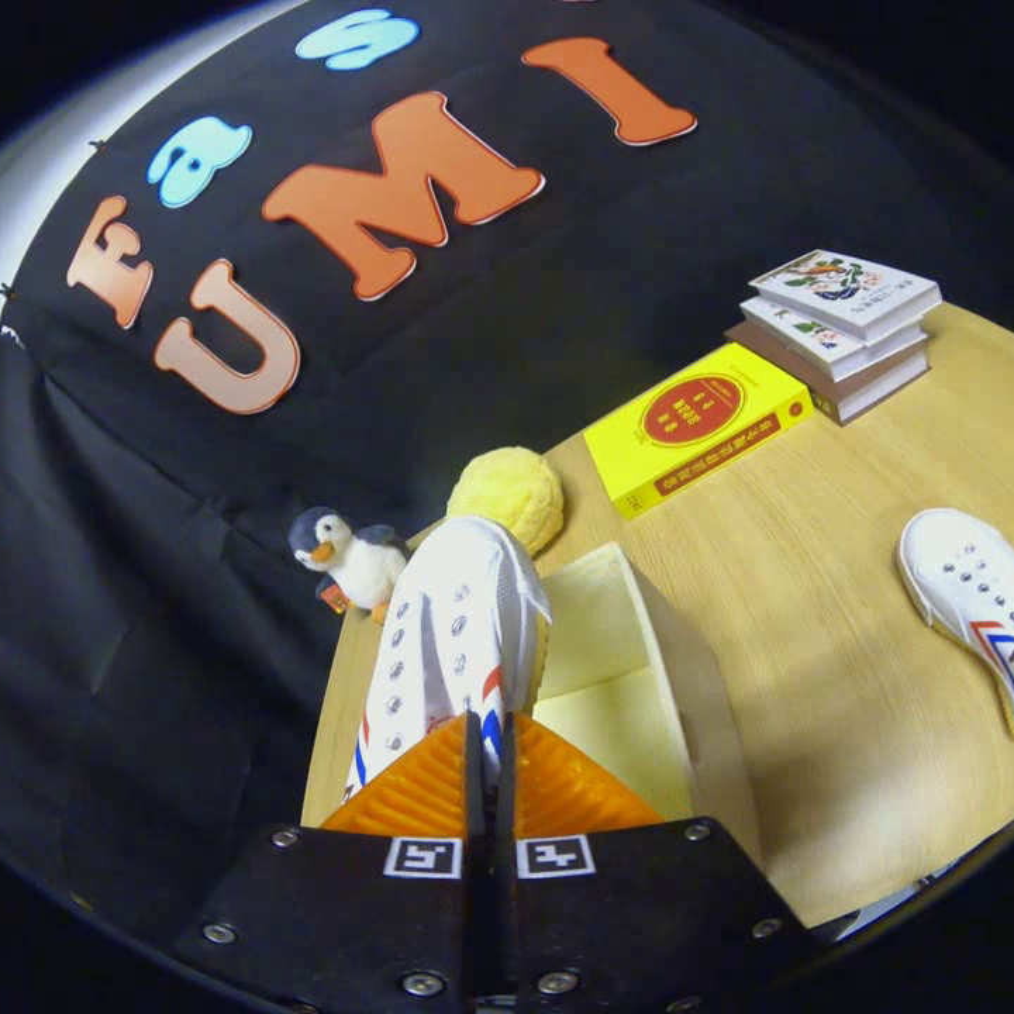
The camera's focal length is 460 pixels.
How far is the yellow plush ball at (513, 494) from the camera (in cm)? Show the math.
Actual span ≈ 13.7 cm
Edge pixels: (463, 471), (562, 518)
Apparent span = √((562 - 463)² + (518 - 471)²) = 110 px
Depth = focal length · actual span / apparent span = 460 · 13.7 / 110 = 57.3 cm
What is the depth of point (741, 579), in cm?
36.3
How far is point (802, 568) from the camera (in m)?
0.324
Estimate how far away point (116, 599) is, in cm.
75.6
